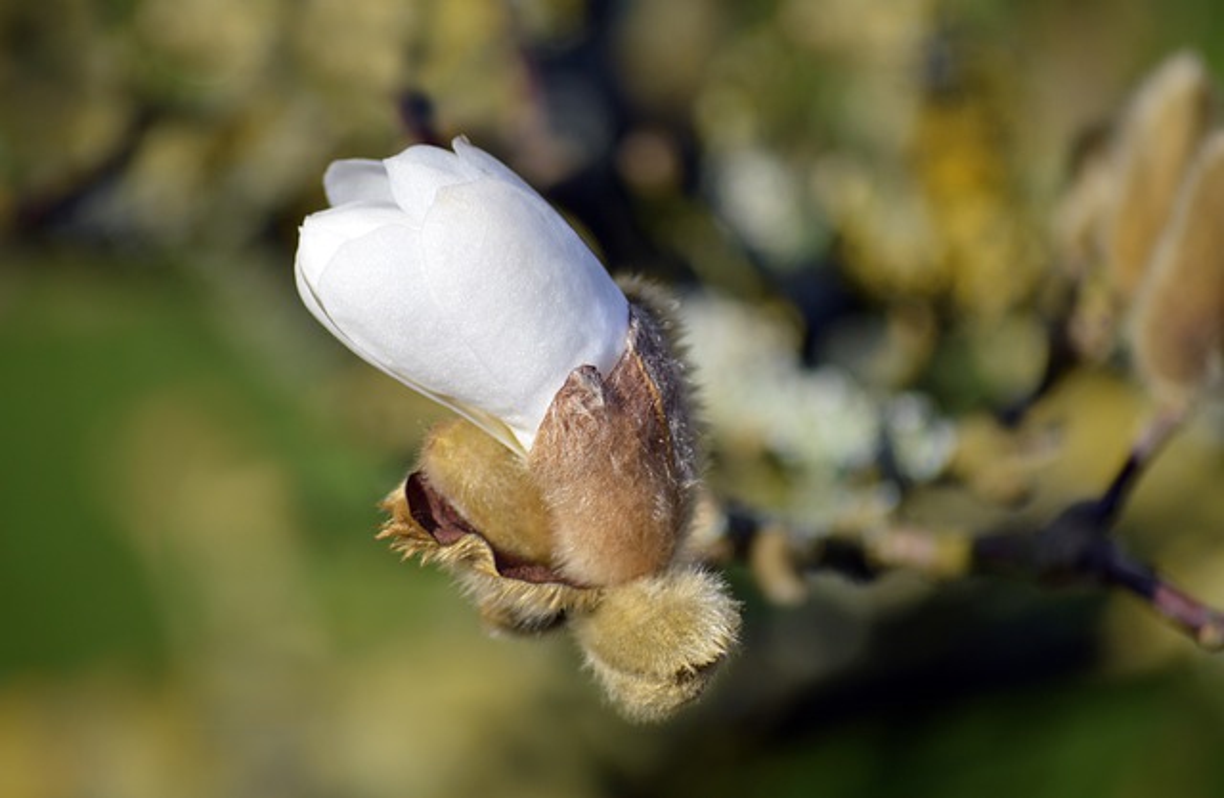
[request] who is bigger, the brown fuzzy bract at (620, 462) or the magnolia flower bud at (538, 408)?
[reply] The magnolia flower bud
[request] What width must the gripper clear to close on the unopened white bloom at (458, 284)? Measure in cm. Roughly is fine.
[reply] 2 cm
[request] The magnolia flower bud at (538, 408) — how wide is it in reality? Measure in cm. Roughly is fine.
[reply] 3 cm
